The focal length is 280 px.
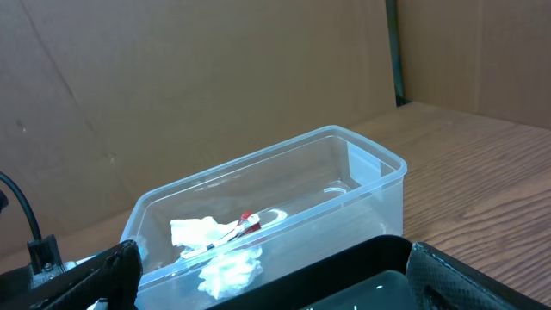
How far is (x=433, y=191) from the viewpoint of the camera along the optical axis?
1.271 ft

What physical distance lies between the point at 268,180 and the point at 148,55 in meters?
0.327

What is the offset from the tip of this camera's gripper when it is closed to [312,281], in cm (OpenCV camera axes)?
(4.0, 9.1, 17.9)

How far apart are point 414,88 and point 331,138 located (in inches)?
14.65

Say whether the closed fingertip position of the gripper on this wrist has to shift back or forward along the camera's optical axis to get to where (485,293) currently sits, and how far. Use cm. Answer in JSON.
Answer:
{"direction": "back", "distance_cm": 3.4}

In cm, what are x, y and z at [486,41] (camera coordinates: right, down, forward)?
(37.5, -19.7, 48.5)

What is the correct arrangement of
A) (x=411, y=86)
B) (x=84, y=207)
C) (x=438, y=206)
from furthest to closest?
(x=411, y=86) → (x=84, y=207) → (x=438, y=206)

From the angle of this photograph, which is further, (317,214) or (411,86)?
(411,86)

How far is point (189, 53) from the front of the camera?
538mm

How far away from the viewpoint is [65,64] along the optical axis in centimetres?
48.8

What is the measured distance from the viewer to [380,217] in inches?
12.04

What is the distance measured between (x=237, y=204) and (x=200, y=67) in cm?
28.6

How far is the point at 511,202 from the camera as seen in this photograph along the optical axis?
1.086 ft

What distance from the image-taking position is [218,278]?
28.1 centimetres

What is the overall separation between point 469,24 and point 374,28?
0.601ft

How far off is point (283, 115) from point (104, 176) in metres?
0.397

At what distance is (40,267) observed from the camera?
0.814ft

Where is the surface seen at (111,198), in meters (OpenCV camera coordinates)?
(-0.342, 0.095, 0.588)

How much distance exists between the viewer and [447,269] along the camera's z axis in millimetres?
74

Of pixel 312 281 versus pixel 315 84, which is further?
pixel 315 84

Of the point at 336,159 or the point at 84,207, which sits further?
the point at 84,207

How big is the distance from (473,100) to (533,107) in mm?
104

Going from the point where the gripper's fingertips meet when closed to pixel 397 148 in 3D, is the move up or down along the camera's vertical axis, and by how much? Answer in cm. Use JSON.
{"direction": "up", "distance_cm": 4.5}

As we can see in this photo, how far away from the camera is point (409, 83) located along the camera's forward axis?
68.4 cm

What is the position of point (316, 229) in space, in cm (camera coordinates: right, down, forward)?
(4.4, 7.7, 28.2)

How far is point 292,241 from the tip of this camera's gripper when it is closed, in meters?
0.194

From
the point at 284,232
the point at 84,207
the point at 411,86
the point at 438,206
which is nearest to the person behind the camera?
the point at 284,232
